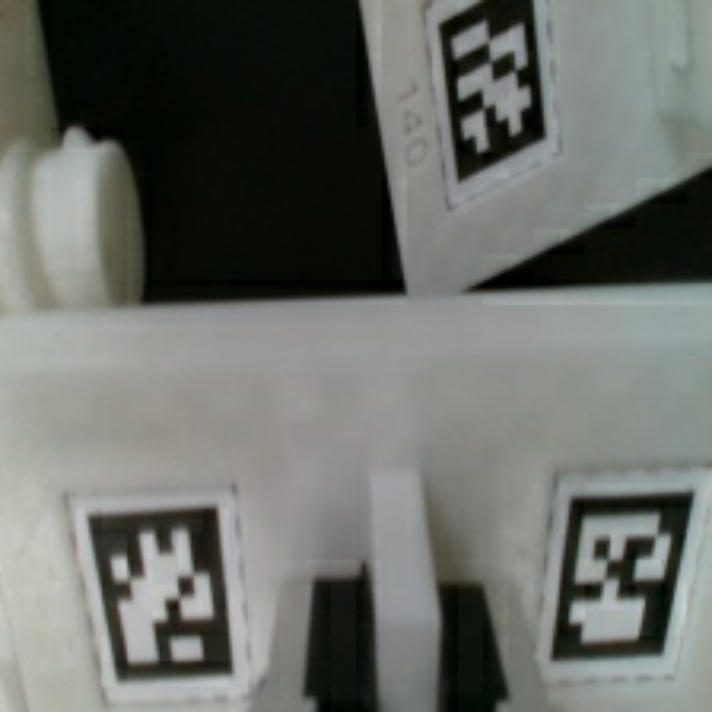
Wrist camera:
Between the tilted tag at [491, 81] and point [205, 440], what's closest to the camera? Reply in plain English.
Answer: That would be point [205, 440].
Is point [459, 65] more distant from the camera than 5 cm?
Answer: Yes
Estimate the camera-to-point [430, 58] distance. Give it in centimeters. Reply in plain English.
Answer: Close to 10.9 cm.
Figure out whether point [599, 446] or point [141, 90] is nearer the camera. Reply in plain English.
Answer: Point [599, 446].
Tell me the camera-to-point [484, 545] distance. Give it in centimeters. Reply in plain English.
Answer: 8.0 cm or so.
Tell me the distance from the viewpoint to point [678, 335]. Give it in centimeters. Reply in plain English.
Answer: It's 7.3 cm away.
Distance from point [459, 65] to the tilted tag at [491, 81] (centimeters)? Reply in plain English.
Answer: approx 0.7 cm
